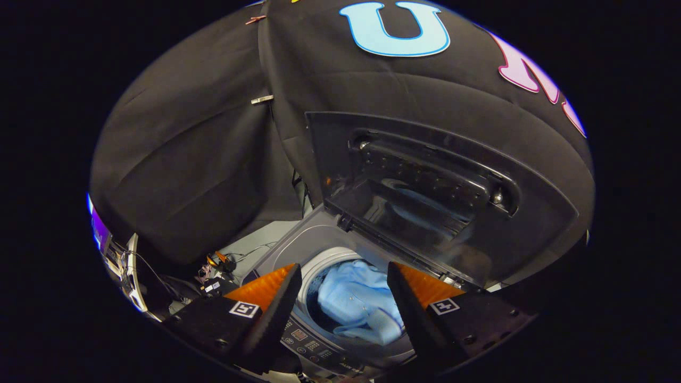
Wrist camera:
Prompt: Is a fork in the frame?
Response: nope

Prompt: Quick check: how far is the spot at x=283, y=256 from the spot at x=395, y=73 in centimeters? Roughly is fine.
Response: about 59 cm

Prompt: Find a washing machine and give the pixel. Don't guess: give 'missing' if it isn't shown.
Response: x=287, y=250

Prompt: Depth check: is the spot at x=422, y=294 in front of the spot at x=306, y=81 from the camera's point of view?
Response: yep

